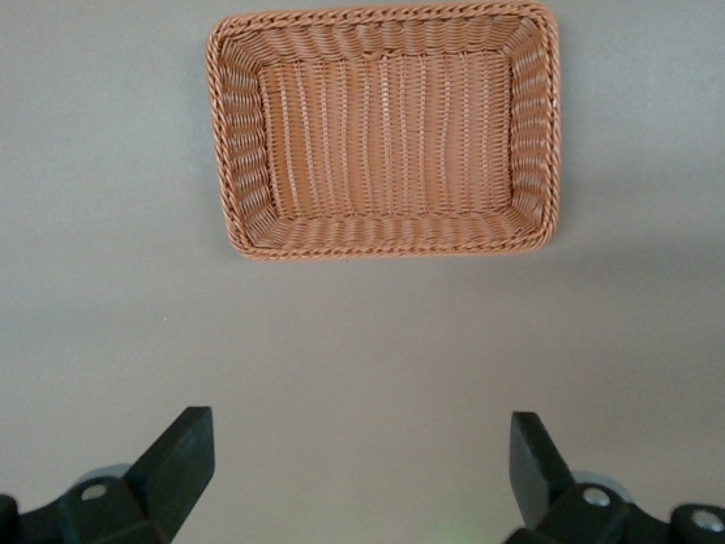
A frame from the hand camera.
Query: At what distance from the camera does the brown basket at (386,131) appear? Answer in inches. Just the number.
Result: 21.9
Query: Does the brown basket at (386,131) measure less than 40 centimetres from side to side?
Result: Yes.
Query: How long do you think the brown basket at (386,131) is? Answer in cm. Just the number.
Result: 34.1
